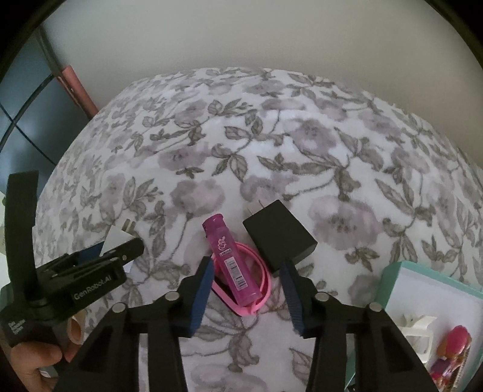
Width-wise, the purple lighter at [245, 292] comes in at 1.9 cm.
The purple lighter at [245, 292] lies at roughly 12.9 cm from the camera.
